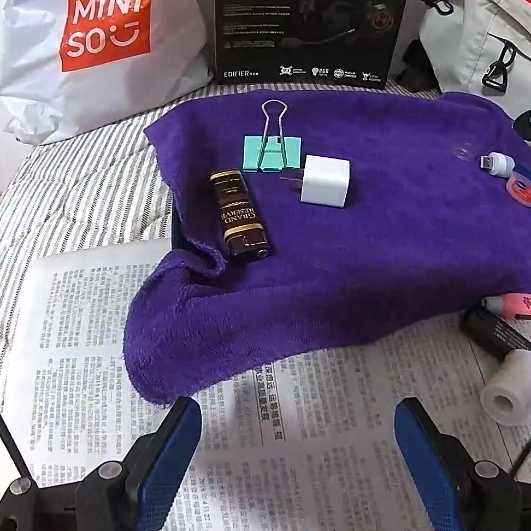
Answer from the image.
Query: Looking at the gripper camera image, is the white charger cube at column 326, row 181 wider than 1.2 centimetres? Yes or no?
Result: Yes
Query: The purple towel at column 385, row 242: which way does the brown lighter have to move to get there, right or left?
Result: Right
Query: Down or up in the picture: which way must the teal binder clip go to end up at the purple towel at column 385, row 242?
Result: Down
